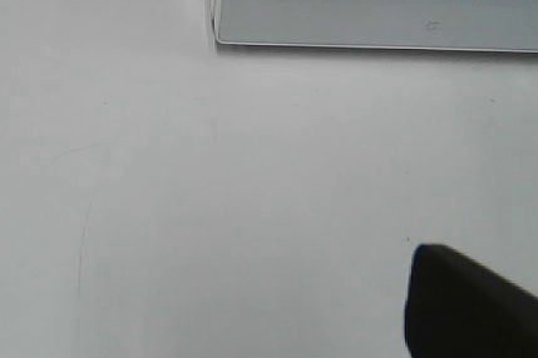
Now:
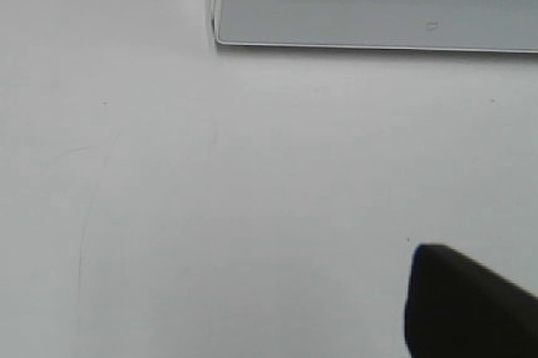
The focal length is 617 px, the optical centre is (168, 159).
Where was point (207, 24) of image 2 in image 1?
[207, 24]
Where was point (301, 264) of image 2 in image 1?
[301, 265]
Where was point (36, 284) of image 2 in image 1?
[36, 285]
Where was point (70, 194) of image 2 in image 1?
[70, 194]
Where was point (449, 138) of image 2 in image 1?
[449, 138]
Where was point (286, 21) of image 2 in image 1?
[286, 21]
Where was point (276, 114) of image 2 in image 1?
[276, 114]
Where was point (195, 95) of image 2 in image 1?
[195, 95]
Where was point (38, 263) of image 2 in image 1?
[38, 263]
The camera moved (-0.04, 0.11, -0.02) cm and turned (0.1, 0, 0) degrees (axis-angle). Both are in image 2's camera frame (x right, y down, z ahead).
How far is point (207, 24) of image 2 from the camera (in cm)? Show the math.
Match in image 1: (207, 24)
Lens distortion: small
Without the rotation = (207, 24) rotated by (-0.1, 0, 0) degrees = (207, 25)
Disparity in y = 25 - 24 = 1 px, too small to triangulate
Depth by eye ≈ 54.6 cm
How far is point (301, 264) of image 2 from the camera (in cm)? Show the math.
Match in image 1: (301, 265)
Lens distortion: small
Without the rotation = (301, 265) rotated by (-0.1, 0, 0) degrees = (301, 266)
Disparity in y = 266 - 264 = 2 px, too small to triangulate
Depth by eye ≈ 38.8 cm
